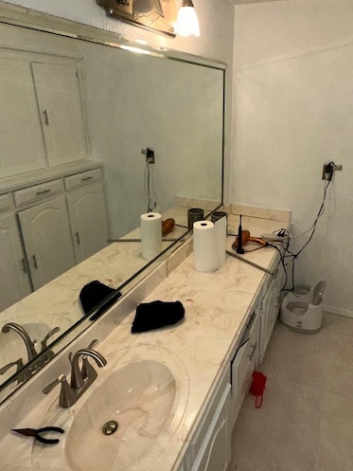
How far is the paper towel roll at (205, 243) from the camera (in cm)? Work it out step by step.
Opposite edges: (204, 220), (206, 273)
Physical size ≈ 27.4 cm
Size in pixels = √((206 - 204)² + (273 - 220)²) = 53 px
Focal length ≈ 310 px
Depth = focal length × physical size / size in pixels = 310 × 27.4 / 53 = 160.3 cm
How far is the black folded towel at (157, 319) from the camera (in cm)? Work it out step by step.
Opposite edges: (131, 323), (185, 313)
Physical size ≈ 22.0 cm
Size in pixels = √((185 - 131)² + (323 - 313)²) = 55 px
Depth = focal length × physical size / size in pixels = 310 × 22.0 / 55 = 124.0 cm
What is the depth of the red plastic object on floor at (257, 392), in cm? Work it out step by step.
Opposite edges: (262, 373), (255, 407)
Physical size ≈ 20.6 cm
Size in pixels = √((262 - 255)² + (407 - 373)²) = 35 px
Depth = focal length × physical size / size in pixels = 310 × 20.6 / 35 = 182.5 cm
